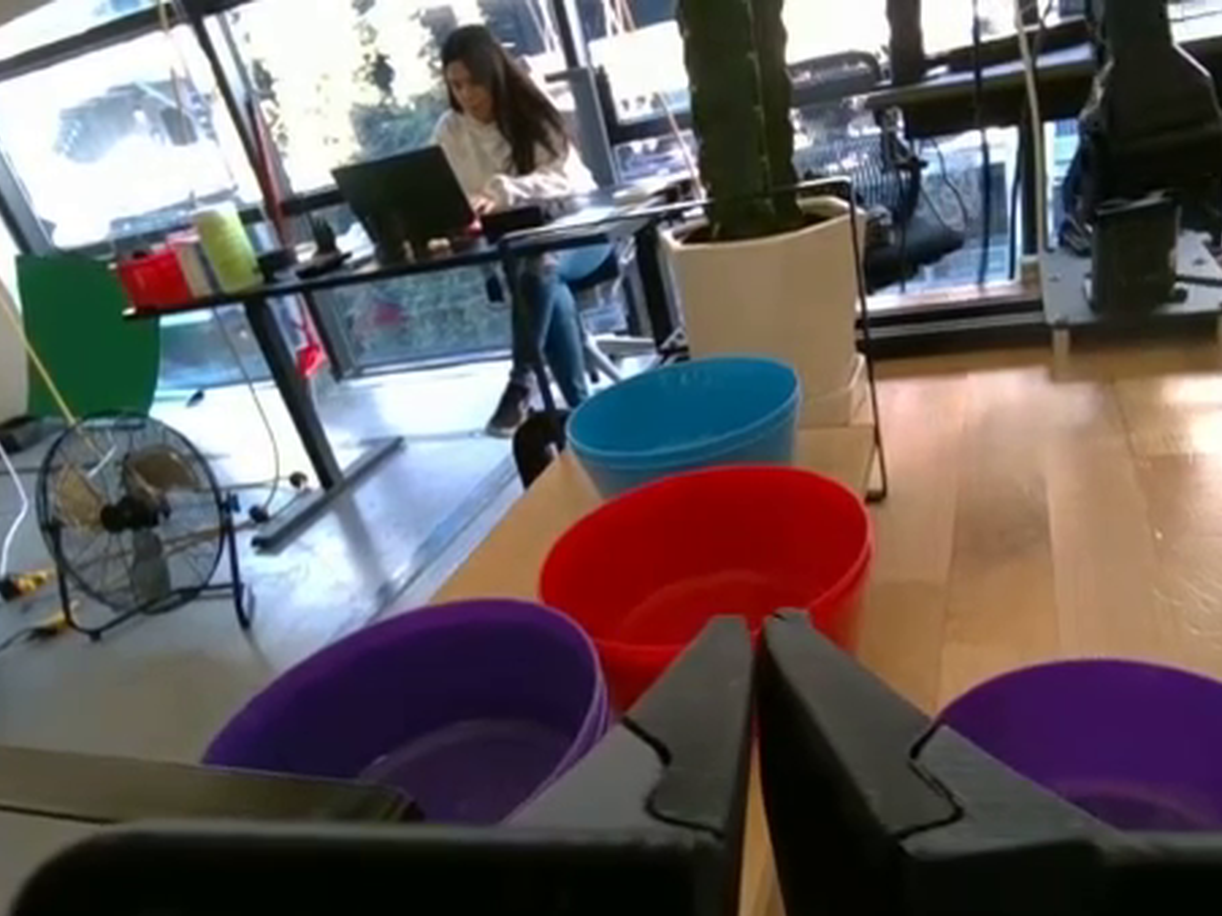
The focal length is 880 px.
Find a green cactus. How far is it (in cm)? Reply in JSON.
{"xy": [727, 71], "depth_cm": 54.3}
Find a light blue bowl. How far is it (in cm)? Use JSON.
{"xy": [703, 415], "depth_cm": 47.9}
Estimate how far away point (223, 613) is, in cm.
244.5
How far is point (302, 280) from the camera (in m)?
2.357
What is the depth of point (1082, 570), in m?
0.427
